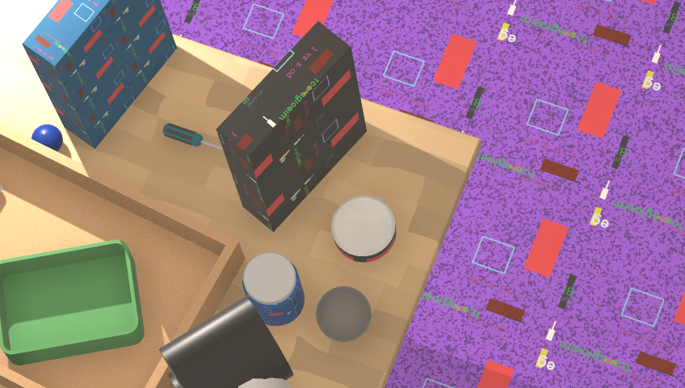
<question>I'd like to know the width of the can near column 363, row 229. Use cm. Just the number.</question>
<answer>8</answer>
<question>What is the depth value of the can near column 363, row 229? Use cm. Just the number.</question>
<answer>327</answer>
<question>how far apart the screwdriver near column 186, row 136 and the ball near column 48, row 137
Use cm. Just the number.</question>
<answer>19</answer>
